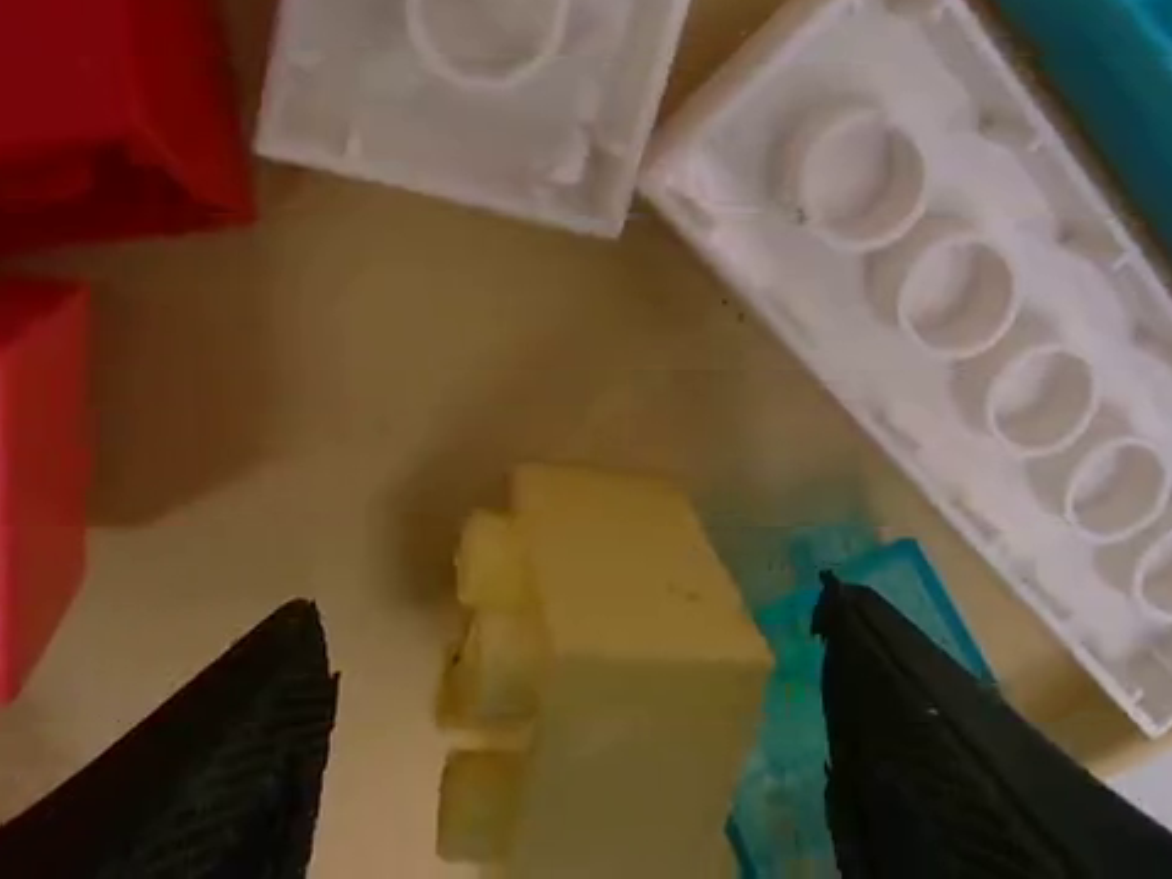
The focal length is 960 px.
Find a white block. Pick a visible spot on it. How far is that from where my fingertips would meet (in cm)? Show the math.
Where the fingertips would meet: pixel (576, 647), depth ≈ 9.5 cm
White block: pixel (869, 175), depth ≈ 8.7 cm
Ahead = object depth - fingertip depth = 8.7 - 9.5 = -0.8 cm
Right of the fingertips ≈ 2.7 cm
Down from the fingertips ≈ -4.6 cm
Straight-line distance = sqrt(ahead^2 + right^2 + down^2) = sqrt((-0.8)^2 + 2.7^2 + (-4.6)^2) = 5.4 cm
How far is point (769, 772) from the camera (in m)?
0.098
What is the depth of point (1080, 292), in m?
0.092
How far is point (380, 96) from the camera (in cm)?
7.8
